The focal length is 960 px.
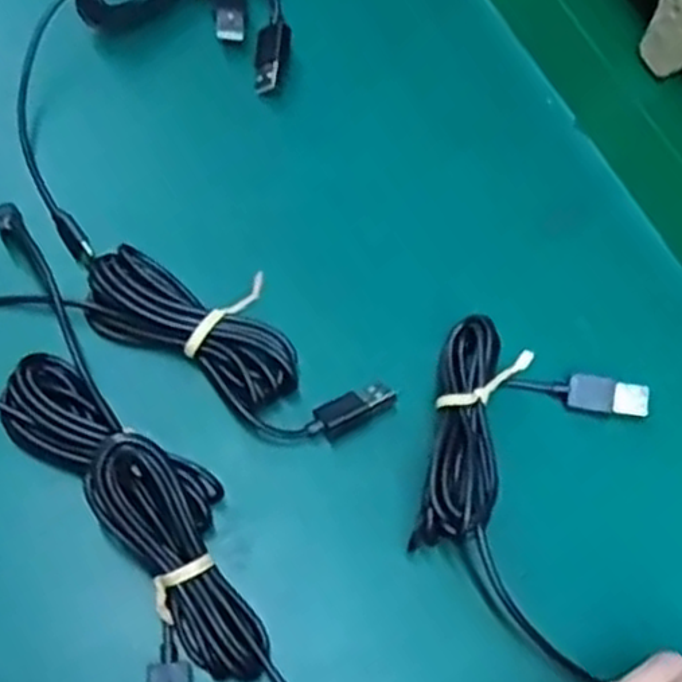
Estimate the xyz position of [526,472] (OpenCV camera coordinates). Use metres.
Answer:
(0.069, 0.049, 0.362)

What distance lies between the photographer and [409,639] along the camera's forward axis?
343mm

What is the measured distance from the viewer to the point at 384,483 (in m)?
0.363

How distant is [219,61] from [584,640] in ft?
0.946

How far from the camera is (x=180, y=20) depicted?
0.432 meters

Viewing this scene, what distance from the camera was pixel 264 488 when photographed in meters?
0.359

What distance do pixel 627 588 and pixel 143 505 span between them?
18.1 cm

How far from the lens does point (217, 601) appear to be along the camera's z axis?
0.322 meters

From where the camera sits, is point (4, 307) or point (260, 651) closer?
point (260, 651)

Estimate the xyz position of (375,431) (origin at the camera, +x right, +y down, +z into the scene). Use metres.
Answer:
(0.013, 0.035, 0.368)

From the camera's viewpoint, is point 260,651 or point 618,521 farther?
point 618,521

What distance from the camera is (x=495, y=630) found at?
34.5cm

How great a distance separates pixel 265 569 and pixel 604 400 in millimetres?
146

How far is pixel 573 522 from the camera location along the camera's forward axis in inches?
14.27

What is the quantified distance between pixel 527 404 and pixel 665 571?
0.260 ft

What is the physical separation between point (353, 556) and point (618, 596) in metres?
0.099

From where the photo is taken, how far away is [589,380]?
0.379 m

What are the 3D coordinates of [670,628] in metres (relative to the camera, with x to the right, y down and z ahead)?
(0.121, 0.106, 0.358)

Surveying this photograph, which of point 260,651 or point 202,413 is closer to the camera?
point 260,651

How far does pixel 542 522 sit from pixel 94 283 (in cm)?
19.2

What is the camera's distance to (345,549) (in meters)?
0.357
